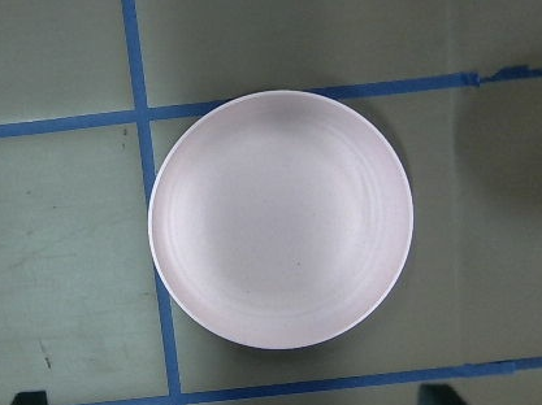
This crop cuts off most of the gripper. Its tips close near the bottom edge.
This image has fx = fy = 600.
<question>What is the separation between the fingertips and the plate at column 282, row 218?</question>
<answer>0.326 metres.</answer>
